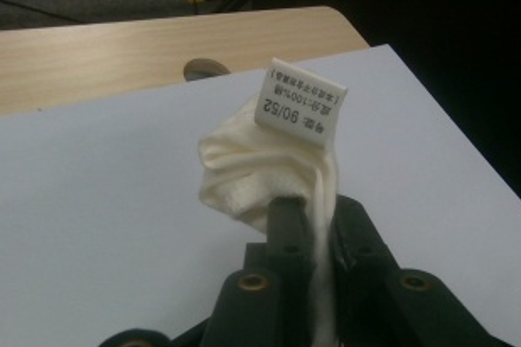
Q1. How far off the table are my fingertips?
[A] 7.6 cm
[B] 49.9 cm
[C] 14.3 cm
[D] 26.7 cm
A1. [C]

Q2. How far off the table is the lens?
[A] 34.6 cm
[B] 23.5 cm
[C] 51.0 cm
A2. [B]

